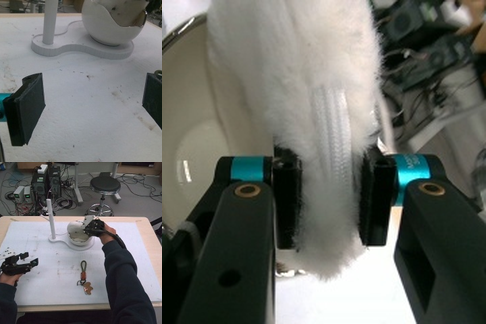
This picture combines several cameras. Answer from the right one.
So how far away from us is the glossy cream bowl at (176, 155) in this picture?
A) 17.0cm
B) 8.8cm
A
Between the spot at pixel (434, 250) and the spot at pixel (288, 181), what's closest to the camera?
A) the spot at pixel (288, 181)
B) the spot at pixel (434, 250)
B
Which is the more distant of the spot at pixel (471, 136) and the spot at pixel (409, 143)?
A) the spot at pixel (471, 136)
B) the spot at pixel (409, 143)
A
Work out how far the spot at pixel (274, 187) is from the spot at pixel (471, 136).
A) 227.2cm
B) 49.2cm
C) 105.7cm
D) 22.9cm
A
Is the spot at pixel (369, 253) nearer the camera than the spot at pixel (205, 211) is?
A) Yes
B) No
B
